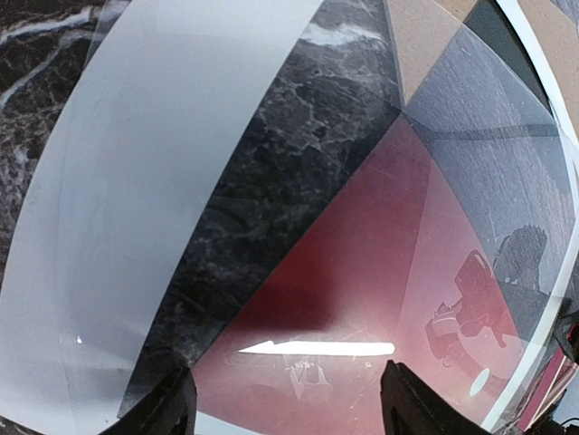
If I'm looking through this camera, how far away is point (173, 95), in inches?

Somewhere near 3.1 in.

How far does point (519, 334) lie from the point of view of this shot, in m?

Close to 0.192 m.

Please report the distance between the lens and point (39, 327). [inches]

The camera is 2.9 in from point (39, 327).

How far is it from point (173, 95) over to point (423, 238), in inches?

roughly 4.2 in

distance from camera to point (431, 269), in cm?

About 12.6 cm.

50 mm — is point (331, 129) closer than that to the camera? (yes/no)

no

